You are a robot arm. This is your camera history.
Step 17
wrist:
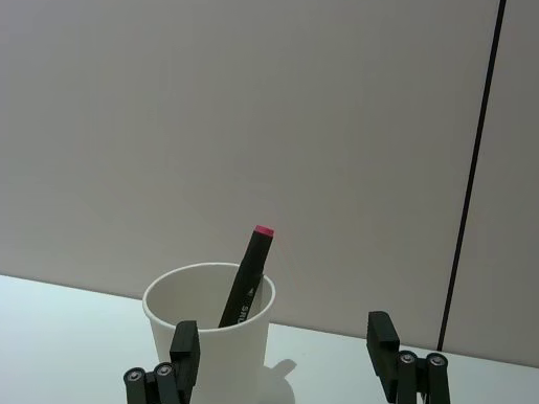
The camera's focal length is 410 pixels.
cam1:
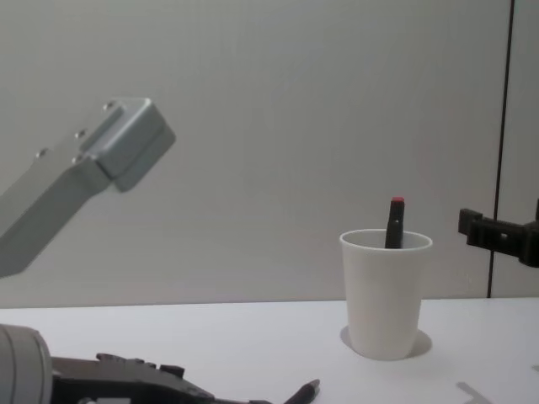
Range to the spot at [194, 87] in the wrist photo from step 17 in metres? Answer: 0.375
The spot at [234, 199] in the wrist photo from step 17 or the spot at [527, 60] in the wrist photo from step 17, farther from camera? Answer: spot at [234, 199] in the wrist photo from step 17
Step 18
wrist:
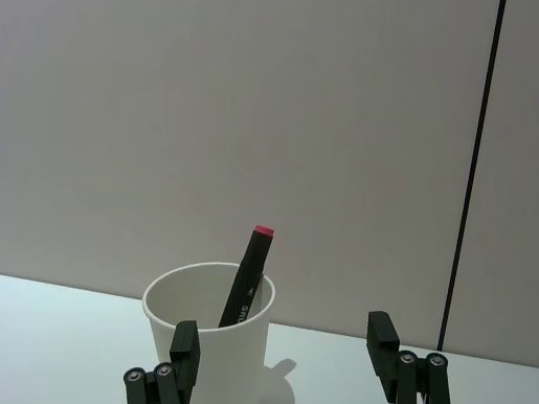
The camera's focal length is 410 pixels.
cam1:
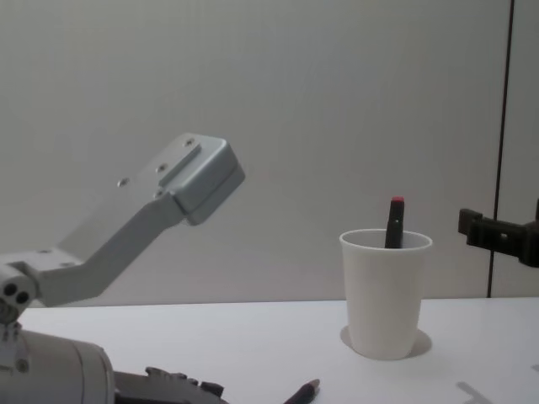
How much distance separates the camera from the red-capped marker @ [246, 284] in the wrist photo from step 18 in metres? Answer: 0.291
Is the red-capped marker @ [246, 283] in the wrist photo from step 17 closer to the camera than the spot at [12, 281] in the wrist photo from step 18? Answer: yes
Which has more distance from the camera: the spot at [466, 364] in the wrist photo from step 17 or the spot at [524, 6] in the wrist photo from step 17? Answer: spot at [466, 364] in the wrist photo from step 17
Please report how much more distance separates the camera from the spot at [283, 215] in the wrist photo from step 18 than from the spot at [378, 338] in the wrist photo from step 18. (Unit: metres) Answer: 0.244
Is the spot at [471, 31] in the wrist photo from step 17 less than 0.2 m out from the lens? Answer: no
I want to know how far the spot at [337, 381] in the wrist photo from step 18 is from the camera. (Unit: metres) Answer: 0.353
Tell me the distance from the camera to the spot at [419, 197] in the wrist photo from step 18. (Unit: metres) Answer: 0.349
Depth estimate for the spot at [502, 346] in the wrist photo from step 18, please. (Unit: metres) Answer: 0.368
